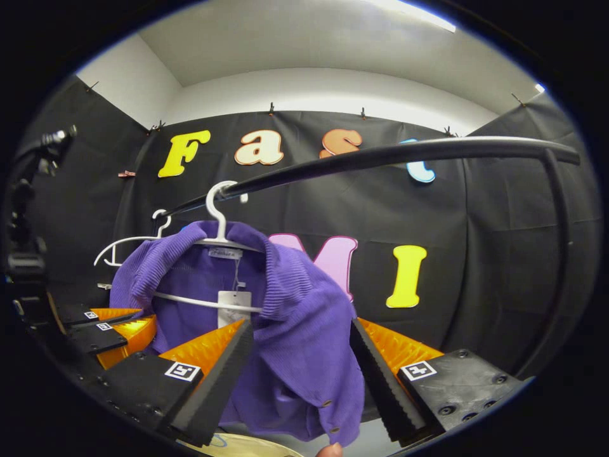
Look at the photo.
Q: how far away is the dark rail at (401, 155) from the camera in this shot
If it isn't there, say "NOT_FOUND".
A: 5.4 inches
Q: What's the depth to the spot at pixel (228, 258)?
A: 10.4 inches
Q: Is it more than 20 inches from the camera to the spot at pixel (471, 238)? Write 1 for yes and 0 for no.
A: 1
